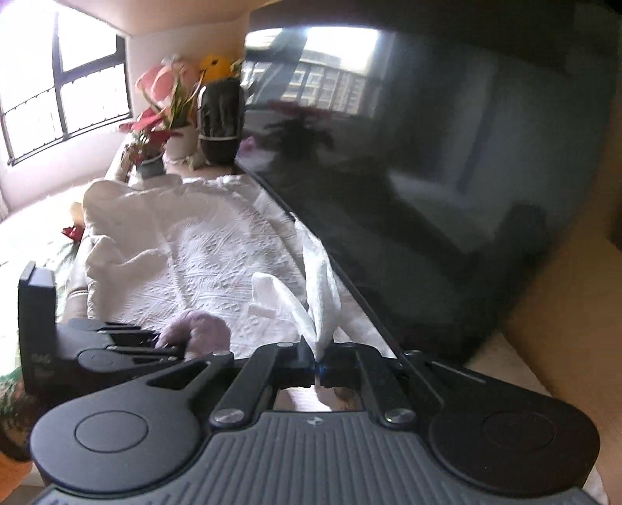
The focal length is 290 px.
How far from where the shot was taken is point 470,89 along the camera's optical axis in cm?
18.3

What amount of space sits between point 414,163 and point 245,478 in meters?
0.277

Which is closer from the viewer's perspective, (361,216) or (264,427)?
(264,427)

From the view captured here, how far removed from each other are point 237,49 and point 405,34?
1.542 metres

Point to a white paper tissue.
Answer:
(311, 299)

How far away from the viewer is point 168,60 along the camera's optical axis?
1.063 metres

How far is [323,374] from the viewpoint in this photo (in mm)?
87

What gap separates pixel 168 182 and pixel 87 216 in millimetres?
242

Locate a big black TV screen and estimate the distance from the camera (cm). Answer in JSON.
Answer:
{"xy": [428, 155], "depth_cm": 24.1}

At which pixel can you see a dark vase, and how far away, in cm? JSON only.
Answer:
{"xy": [220, 121], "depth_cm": 78.9}

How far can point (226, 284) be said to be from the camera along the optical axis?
478 mm

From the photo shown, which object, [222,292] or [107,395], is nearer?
[107,395]

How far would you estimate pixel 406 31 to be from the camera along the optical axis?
213 mm

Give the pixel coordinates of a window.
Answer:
[62,78]

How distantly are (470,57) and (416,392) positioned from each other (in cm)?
25.1

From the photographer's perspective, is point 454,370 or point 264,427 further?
point 454,370

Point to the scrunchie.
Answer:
(202, 326)

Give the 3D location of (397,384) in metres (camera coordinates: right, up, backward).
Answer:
(0.021, -0.032, -0.065)

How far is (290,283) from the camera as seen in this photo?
0.480 m

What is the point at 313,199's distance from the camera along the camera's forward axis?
44.8cm

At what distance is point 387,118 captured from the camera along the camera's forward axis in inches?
10.69

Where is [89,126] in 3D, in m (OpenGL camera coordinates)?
(-1.940, 1.128, -1.697)
